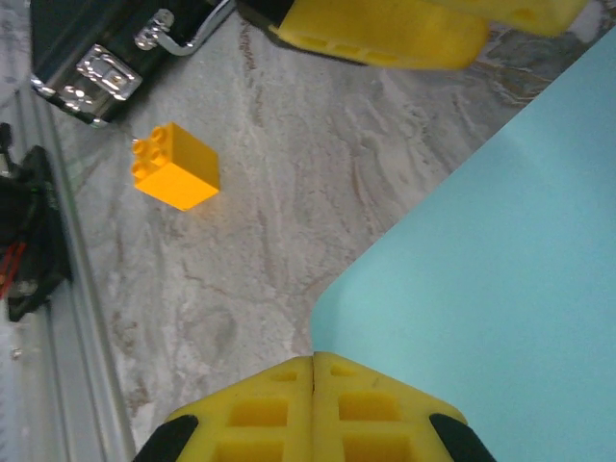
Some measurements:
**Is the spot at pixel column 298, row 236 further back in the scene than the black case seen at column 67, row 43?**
no

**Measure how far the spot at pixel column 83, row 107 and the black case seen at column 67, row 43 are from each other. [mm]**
about 47mm

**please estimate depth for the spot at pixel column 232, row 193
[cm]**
about 22.8cm

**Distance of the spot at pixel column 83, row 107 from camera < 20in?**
yes

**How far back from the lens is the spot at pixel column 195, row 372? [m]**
about 0.196m

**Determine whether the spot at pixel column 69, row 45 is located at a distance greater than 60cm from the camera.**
no

